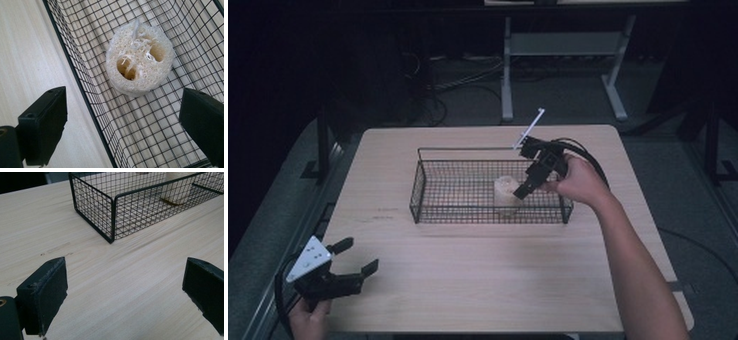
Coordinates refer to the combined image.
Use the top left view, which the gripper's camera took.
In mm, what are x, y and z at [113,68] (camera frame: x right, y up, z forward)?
(1, 14, 142)

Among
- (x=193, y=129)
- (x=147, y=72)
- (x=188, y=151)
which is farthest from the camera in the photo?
(x=188, y=151)

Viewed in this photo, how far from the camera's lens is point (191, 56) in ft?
0.707

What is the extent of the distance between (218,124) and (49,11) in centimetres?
16.6

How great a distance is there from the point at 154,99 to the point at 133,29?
0.364ft

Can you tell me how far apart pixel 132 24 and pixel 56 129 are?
10.5cm

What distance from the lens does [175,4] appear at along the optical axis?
225mm

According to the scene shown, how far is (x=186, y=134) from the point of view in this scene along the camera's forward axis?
206 millimetres

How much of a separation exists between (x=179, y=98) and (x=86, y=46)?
150 mm

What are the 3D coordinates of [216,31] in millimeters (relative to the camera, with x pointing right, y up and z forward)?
(141, 71, 216)

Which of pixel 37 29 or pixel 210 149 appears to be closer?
pixel 210 149

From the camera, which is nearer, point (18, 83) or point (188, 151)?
point (188, 151)

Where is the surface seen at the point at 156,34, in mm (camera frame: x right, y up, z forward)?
(39, 43, 137)

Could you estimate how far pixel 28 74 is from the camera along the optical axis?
0.238 meters

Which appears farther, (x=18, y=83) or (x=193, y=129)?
(x=18, y=83)

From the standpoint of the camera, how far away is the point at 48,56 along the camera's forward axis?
0.238m

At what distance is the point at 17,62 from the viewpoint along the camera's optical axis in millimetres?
242

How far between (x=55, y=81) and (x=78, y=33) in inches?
3.19

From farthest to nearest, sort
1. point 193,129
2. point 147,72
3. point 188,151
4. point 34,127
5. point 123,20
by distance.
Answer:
1. point 123,20
2. point 188,151
3. point 147,72
4. point 193,129
5. point 34,127

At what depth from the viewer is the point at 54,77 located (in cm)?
23.3

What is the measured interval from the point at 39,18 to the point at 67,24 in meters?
0.048

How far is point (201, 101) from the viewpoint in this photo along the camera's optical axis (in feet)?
0.265

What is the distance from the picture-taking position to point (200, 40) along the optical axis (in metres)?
0.217
